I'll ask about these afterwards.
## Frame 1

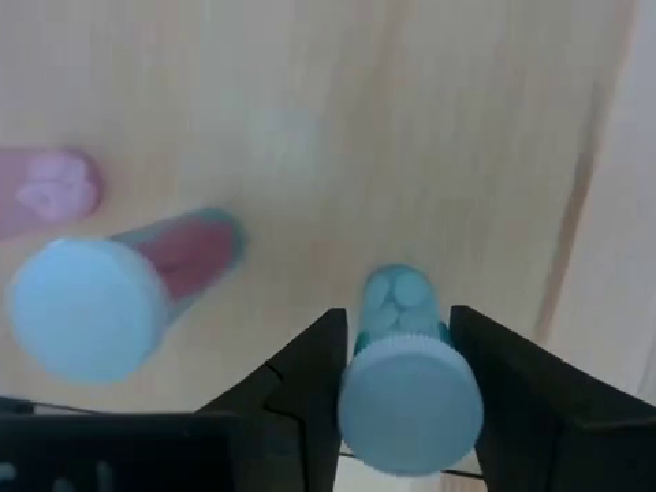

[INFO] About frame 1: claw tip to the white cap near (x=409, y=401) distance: 3.5 cm
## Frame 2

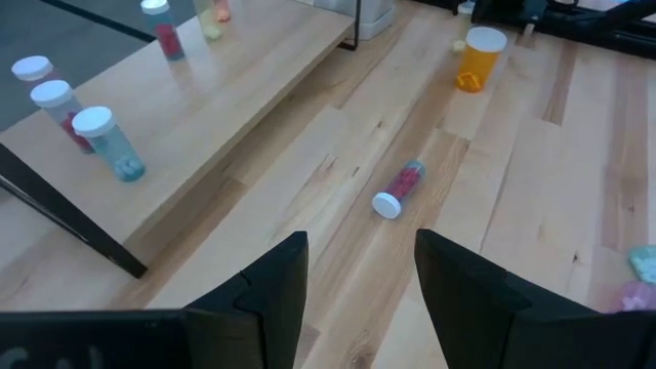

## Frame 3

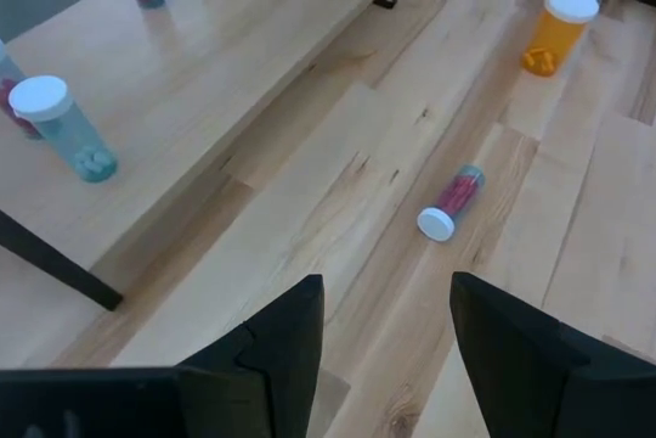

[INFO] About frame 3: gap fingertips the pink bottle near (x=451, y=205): 19.2 cm
